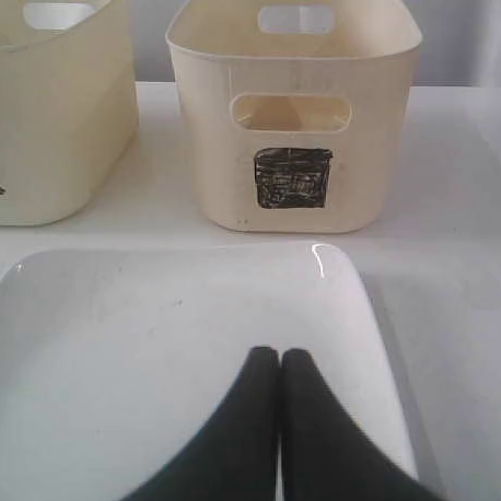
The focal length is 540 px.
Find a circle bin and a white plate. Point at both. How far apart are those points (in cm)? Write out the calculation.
Circle bin: at (294, 86), depth: about 33.6 cm
White plate: at (100, 356), depth: about 34.2 cm
Difference in the image plane: about 20.8 cm
Depth difference = 34.2 - 33.6 = 0.6 cm
Total distance = sqrt(difference in the image plane^2 + depth difference^2) = sqrt(20.8^2 + 0.6^2) = 20.8 cm
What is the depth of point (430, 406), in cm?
31.0
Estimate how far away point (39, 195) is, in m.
0.438
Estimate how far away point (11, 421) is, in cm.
30.3
